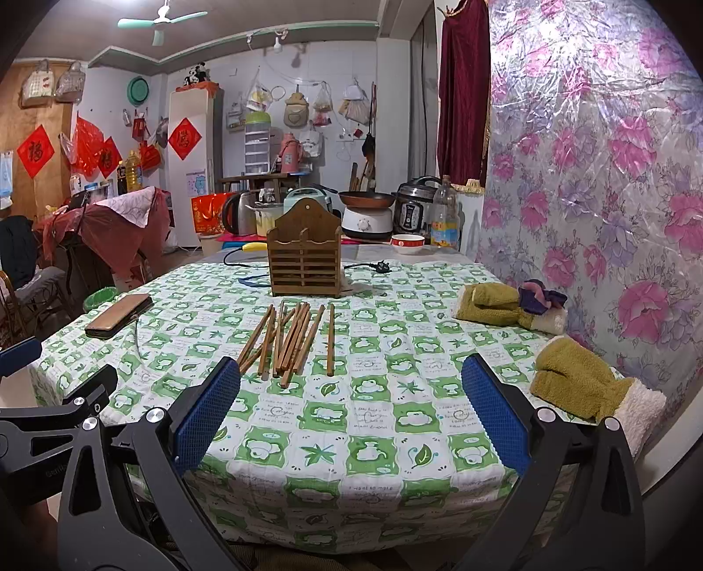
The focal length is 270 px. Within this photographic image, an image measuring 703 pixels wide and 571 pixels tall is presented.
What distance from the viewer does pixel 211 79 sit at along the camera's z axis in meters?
2.030

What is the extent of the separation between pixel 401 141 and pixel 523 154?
189.8 cm

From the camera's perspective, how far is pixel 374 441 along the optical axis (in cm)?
21.2

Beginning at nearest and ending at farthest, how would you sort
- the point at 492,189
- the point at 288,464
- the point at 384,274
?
the point at 288,464, the point at 384,274, the point at 492,189

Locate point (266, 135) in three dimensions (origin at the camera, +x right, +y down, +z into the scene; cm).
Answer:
(-75.7, -128.6, 207.0)

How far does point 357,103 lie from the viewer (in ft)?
7.203

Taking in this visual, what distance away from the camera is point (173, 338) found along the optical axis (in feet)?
1.168

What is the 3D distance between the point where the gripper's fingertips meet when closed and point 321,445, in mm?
133

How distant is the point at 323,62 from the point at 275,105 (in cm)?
65.7

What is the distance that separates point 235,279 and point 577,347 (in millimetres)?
712

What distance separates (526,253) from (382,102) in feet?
6.981

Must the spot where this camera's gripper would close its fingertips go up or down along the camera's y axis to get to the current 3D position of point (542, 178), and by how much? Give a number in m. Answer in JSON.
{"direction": "up", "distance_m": 0.287}

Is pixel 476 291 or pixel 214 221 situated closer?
pixel 476 291

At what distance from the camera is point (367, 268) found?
2.447 ft

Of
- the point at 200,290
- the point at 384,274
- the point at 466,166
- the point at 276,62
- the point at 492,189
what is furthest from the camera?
the point at 276,62

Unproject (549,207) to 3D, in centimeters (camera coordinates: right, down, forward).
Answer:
(46.7, -17.3, 50.0)

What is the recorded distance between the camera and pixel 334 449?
20.1cm

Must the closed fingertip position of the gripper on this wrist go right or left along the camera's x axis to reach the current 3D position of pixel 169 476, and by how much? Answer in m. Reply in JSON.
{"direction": "left", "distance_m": 0.045}

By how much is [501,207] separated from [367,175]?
6.320 ft

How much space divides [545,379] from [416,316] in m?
0.252

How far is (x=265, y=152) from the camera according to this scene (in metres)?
2.134

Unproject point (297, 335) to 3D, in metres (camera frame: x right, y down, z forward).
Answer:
(-0.081, 0.080, 0.390)

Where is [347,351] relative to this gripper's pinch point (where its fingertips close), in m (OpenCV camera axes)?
(-0.008, 0.059, 0.232)

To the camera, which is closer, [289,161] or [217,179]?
[289,161]

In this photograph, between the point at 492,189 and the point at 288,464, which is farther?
the point at 492,189

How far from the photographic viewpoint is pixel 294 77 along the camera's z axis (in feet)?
6.876

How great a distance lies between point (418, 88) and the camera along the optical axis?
1.997 metres
